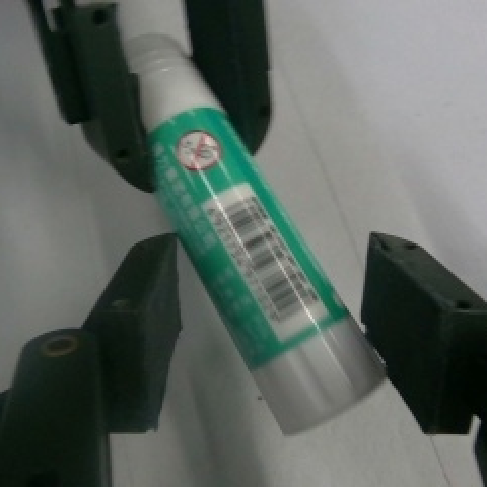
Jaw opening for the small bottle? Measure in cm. 2 centimetres
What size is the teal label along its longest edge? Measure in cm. 6 centimetres
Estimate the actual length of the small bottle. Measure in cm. 10 centimetres
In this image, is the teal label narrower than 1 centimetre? no
